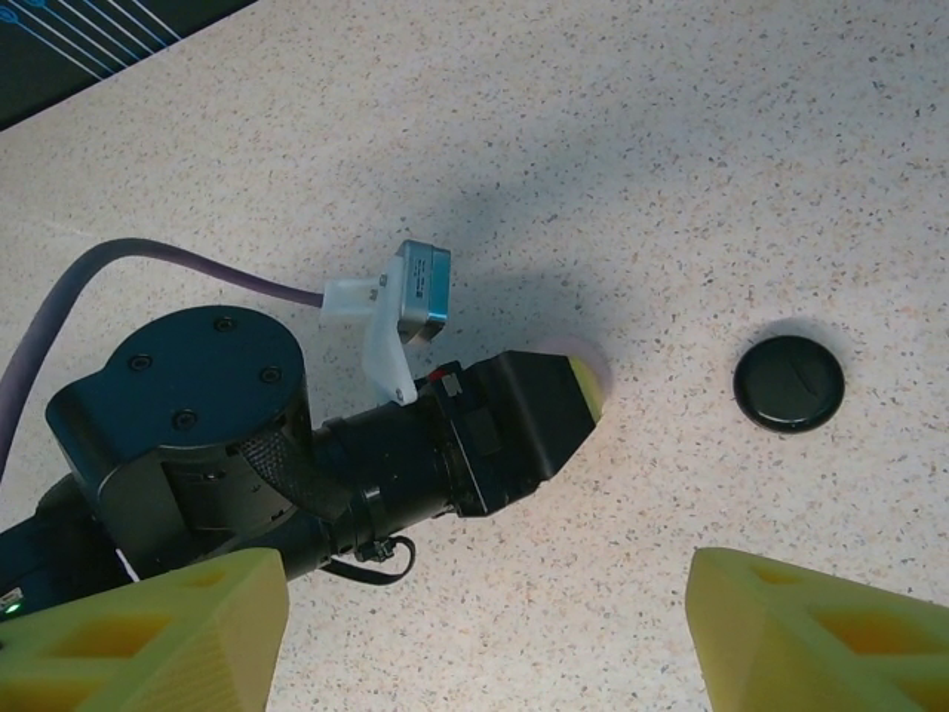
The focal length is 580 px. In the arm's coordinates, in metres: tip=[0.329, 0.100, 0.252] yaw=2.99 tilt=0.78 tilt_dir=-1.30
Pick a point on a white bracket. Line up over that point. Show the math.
White bracket: at (383, 334)
Spot straight below the gripper: (654, 522)
Gap right in the image ≈ -0.095 m
Gap up in the image ≈ 0.083 m
Image right, in the arm's axes = (cos(yaw), sin(yaw)) = (cos(2.99), sin(2.99)) = (-0.989, 0.151)
Image up, in the arm's axes = (-sin(yaw), cos(yaw)) = (-0.151, -0.989)
Move = gap right × image right + gap up × image up = -0.095 × (-0.989, 0.151) + 0.083 × (-0.151, -0.989) = (0.081, -0.096) m
Target = tip + move = (0.329, 0.100) + (0.081, -0.096) = (0.410, 0.004) m
Length of the move = √(0.081² + (-0.096)²) = 0.126 m
Lined up before the move (within 0.02 m)? 0.126 ≥ 0.02, so no
